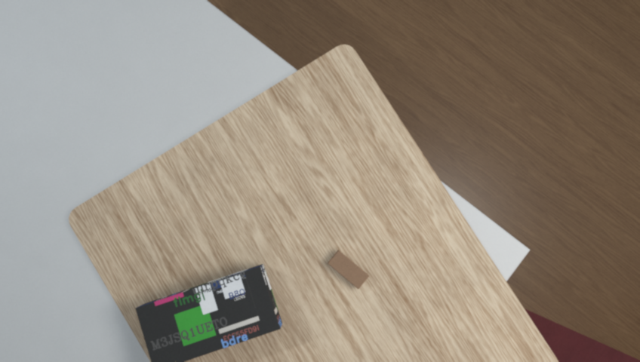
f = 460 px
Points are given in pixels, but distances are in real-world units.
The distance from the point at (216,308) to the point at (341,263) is 16.3 centimetres.
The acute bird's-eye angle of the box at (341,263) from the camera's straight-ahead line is 51 degrees.
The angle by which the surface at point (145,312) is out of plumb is 90 degrees.
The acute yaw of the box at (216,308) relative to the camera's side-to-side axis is 18 degrees.
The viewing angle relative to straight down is 4 degrees.
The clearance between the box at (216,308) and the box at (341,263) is 7.9 centimetres.
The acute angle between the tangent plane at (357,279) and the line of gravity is 90 degrees.
